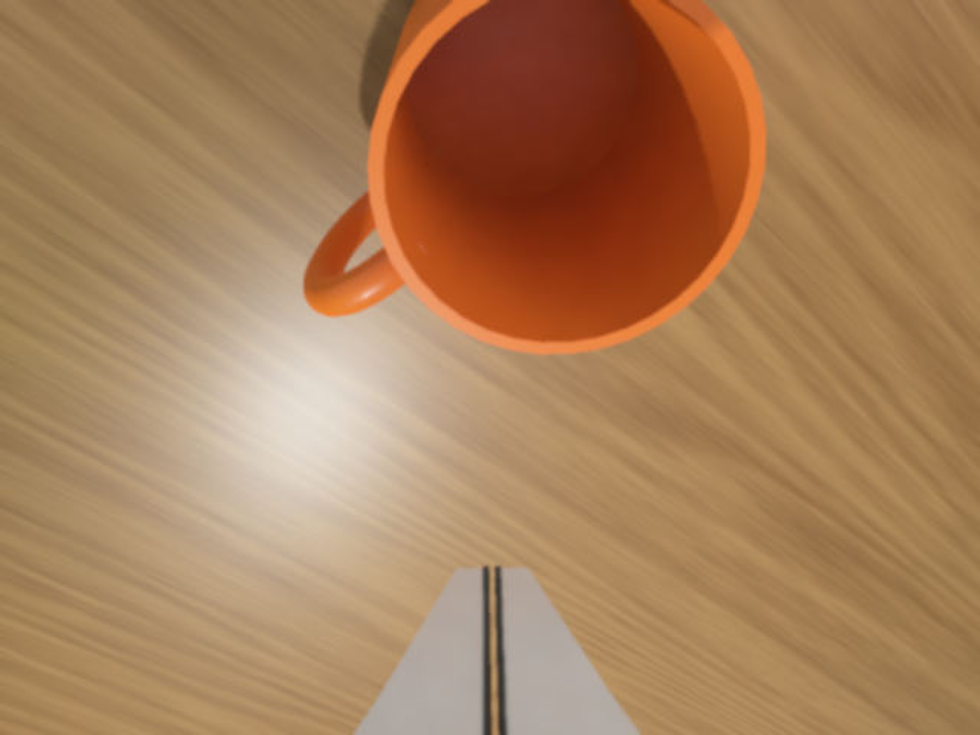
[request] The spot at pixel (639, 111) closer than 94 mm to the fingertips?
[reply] No
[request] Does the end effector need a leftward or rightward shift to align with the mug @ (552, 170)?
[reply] Right
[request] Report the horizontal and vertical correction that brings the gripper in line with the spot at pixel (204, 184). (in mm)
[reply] 94 mm to the left, 16 mm up
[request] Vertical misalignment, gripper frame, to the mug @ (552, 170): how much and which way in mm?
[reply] 20 mm up
